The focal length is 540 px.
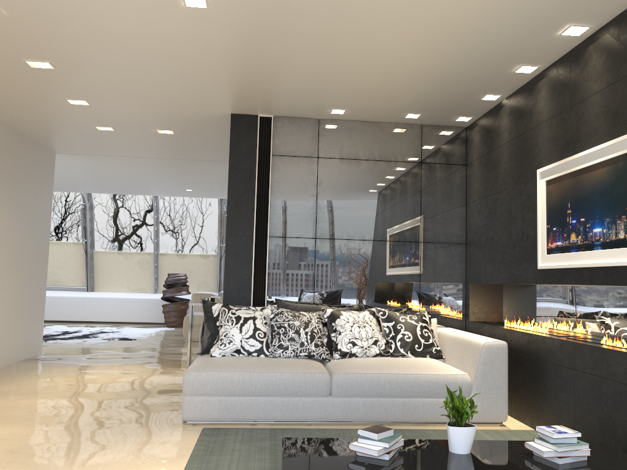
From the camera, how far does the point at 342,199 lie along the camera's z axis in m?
5.85

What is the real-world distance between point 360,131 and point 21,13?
133 inches

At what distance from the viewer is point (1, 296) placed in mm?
6458

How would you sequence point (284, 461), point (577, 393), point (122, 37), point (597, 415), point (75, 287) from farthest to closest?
point (75, 287) → point (122, 37) → point (577, 393) → point (597, 415) → point (284, 461)

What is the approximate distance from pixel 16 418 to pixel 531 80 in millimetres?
5009

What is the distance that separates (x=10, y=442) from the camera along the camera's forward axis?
11.9 feet

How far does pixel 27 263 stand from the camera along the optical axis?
716 centimetres

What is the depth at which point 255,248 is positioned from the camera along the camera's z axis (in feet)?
18.8

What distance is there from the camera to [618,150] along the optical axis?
3418 millimetres

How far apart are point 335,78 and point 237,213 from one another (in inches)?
71.6

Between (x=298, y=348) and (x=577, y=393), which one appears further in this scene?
(x=298, y=348)

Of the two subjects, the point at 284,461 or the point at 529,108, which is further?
the point at 529,108

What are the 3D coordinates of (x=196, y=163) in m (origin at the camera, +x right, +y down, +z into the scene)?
(-1.82, -1.11, 8.42)

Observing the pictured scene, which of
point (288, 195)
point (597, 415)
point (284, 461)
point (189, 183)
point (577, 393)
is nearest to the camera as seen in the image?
point (284, 461)

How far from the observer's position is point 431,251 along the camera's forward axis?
590 cm

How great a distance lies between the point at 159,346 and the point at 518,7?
740cm

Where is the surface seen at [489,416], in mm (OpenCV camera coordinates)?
(1427, 1471, 4401)

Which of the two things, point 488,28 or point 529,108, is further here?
point 529,108

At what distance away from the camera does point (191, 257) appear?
13.3 metres

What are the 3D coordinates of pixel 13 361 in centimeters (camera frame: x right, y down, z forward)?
(-378, 160, 683)

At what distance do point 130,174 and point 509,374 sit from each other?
7168 millimetres

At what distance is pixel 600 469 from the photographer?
9.36 ft

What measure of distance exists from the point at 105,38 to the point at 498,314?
4577mm
